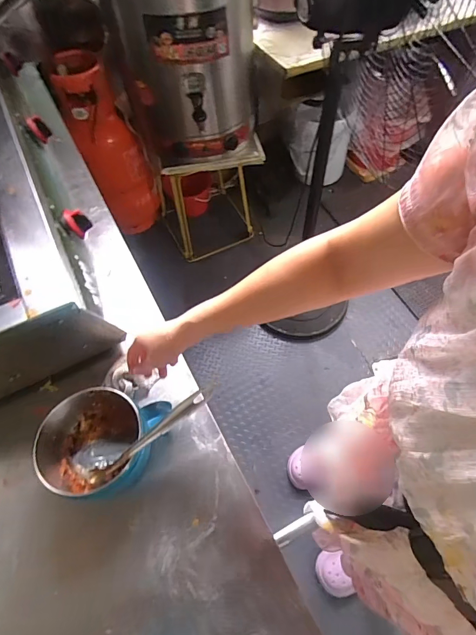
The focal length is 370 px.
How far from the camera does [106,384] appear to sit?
622 millimetres

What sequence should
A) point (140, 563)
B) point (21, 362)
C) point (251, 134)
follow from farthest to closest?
point (251, 134)
point (21, 362)
point (140, 563)

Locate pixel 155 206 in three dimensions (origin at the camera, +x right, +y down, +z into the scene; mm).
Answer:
(-338, -470, 1561)

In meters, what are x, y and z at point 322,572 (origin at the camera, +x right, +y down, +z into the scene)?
(0.246, 0.726, 1.047)

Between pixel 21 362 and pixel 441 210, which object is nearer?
pixel 441 210

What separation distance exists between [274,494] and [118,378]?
803 mm

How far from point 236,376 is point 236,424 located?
0.175m

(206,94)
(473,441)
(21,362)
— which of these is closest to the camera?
(473,441)

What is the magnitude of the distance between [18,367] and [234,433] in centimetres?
82.2

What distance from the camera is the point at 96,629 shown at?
0.474 meters

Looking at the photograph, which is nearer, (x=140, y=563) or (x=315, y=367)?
(x=140, y=563)

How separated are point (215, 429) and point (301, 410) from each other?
2.518 ft

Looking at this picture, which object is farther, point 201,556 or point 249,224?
point 249,224

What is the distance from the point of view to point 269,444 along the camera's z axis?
4.057 feet

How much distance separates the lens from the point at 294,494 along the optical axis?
115.9 centimetres

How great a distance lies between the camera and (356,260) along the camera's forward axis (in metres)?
0.345

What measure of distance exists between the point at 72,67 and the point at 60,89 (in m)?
0.184

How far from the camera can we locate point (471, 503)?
0.197 m

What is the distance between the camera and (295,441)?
4.038 ft

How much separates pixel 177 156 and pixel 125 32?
359 millimetres

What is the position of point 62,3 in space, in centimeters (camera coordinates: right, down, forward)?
(-52.0, -94.7, 112.9)

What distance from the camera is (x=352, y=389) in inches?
29.58

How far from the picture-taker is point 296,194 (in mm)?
1700
